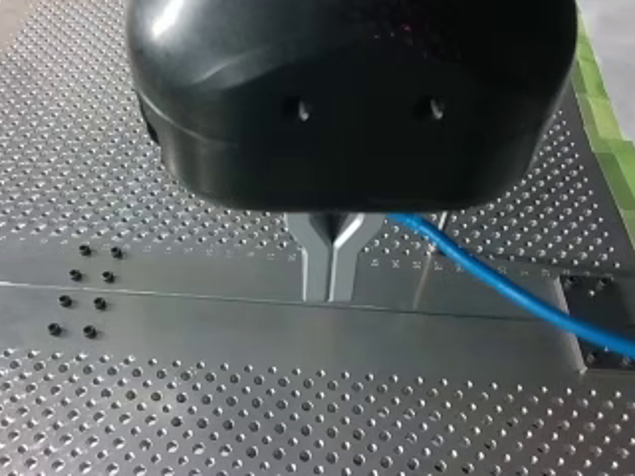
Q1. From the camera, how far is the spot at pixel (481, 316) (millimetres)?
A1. 545 millimeters

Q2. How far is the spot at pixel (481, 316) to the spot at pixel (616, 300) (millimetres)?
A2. 127 millimeters

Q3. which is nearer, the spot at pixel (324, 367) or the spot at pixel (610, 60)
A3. the spot at pixel (324, 367)

